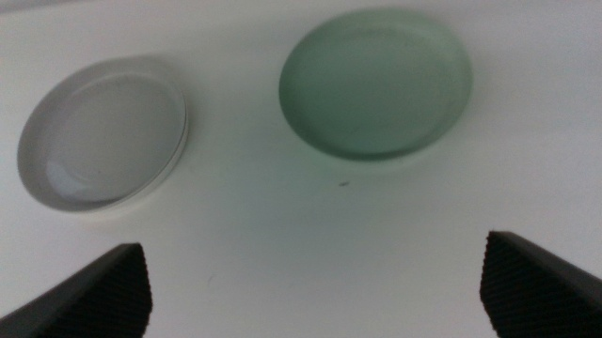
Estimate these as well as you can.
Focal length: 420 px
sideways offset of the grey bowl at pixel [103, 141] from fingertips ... Left 22cm.
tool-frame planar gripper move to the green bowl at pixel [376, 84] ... Right 7cm, then up 1cm.
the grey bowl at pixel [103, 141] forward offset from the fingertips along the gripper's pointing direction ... 34cm.
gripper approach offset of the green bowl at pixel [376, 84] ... 34cm.
